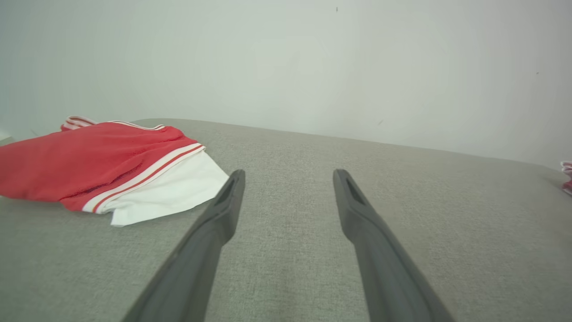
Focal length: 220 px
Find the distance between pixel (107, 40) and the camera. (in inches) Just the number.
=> 20.6
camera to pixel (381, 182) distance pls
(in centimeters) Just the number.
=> 31.6
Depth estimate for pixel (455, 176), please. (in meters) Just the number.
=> 0.363
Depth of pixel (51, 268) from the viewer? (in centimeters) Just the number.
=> 17.2
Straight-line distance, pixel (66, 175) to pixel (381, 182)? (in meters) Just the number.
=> 0.388
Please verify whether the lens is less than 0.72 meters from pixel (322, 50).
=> Yep
